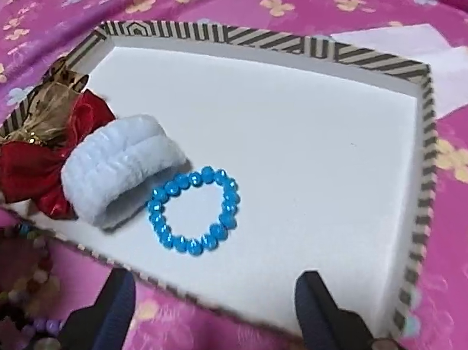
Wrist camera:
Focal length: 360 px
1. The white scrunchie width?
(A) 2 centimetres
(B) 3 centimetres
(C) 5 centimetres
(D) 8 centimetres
(D)
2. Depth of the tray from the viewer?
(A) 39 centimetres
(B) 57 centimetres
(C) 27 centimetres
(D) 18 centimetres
(C)
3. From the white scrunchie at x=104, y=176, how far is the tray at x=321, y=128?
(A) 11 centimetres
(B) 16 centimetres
(B)
